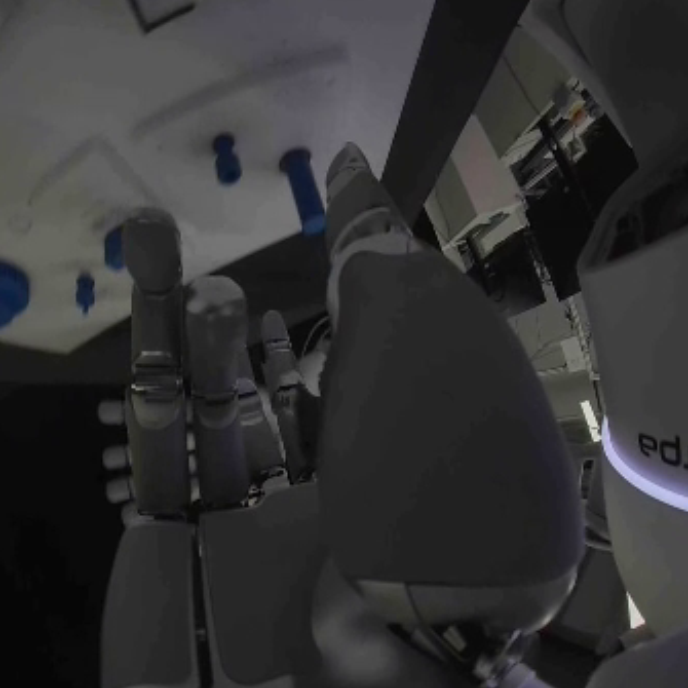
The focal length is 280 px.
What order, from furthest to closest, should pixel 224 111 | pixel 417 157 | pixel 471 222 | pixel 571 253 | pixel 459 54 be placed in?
pixel 471 222
pixel 571 253
pixel 417 157
pixel 459 54
pixel 224 111

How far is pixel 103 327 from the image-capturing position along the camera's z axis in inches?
8.80

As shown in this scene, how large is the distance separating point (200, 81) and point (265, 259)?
19.2 cm

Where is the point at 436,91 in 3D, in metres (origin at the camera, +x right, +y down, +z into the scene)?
(0.067, -0.142, 0.156)

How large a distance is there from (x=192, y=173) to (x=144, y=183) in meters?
0.028

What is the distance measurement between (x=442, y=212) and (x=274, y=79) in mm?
1406

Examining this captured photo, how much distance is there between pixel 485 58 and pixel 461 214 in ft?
4.152

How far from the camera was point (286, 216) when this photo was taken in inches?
8.61

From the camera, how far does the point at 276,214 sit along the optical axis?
208 millimetres

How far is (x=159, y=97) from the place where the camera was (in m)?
0.084

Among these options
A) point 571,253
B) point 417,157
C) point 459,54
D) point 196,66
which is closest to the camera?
point 196,66

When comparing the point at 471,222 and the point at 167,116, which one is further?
the point at 471,222

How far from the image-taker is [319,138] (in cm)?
15.2

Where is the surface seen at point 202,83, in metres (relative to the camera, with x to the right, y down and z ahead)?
(-0.063, -0.091, 0.090)

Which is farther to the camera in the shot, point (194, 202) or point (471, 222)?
point (471, 222)

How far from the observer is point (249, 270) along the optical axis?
281 millimetres

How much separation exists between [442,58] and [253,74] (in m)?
0.118

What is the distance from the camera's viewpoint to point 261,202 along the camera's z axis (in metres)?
0.184

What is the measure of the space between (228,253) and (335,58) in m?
0.164

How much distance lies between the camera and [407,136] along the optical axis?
0.635 feet

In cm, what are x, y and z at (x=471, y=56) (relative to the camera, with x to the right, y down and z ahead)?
(8.7, -15.3, 13.3)

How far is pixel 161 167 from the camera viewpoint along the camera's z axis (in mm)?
113

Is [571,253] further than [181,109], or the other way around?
[571,253]
